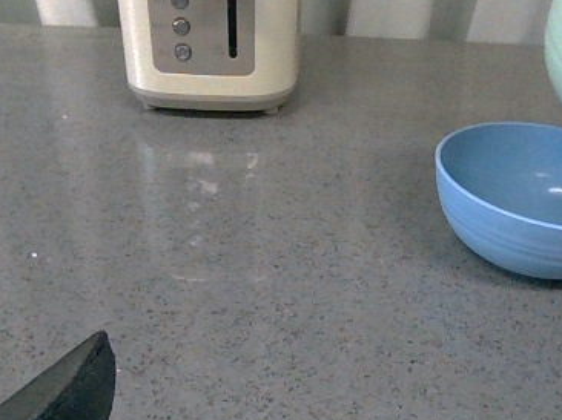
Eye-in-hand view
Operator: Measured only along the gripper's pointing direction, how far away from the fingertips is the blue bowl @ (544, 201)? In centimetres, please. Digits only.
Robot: 28.6
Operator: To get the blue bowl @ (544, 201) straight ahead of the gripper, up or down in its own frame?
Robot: down
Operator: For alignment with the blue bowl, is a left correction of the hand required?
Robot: no
